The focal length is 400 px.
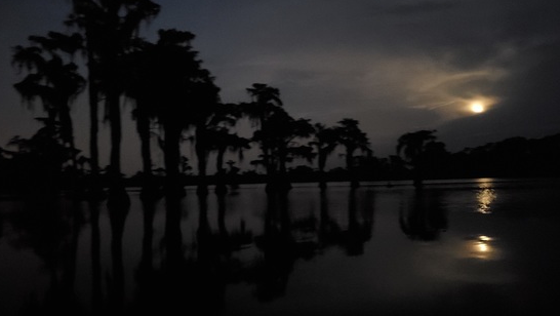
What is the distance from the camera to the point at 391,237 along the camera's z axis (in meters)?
10.9

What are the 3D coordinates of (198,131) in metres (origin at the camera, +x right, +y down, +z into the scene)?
(-8.68, -2.77, 43.02)

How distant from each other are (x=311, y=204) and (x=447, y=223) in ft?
40.8

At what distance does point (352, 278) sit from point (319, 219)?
9825mm

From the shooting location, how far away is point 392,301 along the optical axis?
530cm

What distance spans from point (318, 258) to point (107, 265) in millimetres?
4254

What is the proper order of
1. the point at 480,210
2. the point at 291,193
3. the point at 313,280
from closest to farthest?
the point at 313,280 < the point at 480,210 < the point at 291,193

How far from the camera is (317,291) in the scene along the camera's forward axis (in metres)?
5.87

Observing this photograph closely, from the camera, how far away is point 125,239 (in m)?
11.4

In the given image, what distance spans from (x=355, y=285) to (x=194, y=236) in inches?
274

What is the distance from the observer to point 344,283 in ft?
20.6

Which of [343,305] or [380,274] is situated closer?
[343,305]

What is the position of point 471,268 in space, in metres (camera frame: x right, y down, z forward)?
(3.27, 1.89, 6.92)

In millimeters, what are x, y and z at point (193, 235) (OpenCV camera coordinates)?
(-2629, 2349, 12228)

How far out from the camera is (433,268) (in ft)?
23.1

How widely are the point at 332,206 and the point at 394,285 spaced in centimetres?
1737

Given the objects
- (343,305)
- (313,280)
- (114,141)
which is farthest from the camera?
(114,141)

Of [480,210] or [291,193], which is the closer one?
[480,210]

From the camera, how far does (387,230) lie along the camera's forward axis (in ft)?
40.4

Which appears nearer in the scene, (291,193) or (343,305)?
(343,305)

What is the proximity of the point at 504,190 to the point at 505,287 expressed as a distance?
37773 mm

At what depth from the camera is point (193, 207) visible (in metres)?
24.6

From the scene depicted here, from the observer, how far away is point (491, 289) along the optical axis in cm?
569
